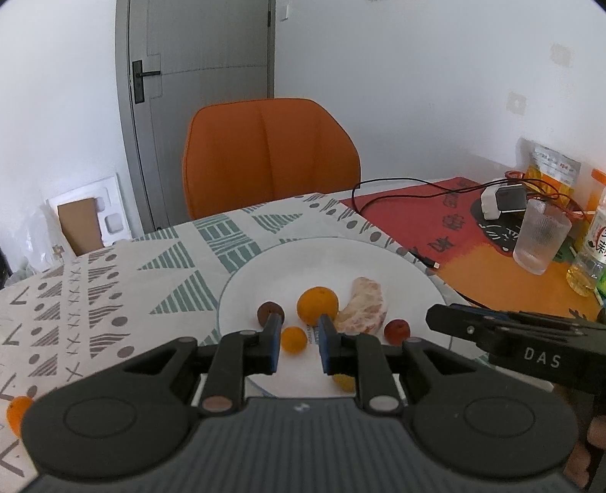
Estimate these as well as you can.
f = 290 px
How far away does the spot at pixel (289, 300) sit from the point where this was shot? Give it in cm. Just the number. 28.4
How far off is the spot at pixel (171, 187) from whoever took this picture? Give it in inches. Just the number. 58.7
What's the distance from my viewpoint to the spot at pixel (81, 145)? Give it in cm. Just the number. 108.6
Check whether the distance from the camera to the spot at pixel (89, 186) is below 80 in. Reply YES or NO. YES
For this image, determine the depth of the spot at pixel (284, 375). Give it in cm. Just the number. 20.9
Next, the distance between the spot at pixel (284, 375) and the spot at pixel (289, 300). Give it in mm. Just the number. 89
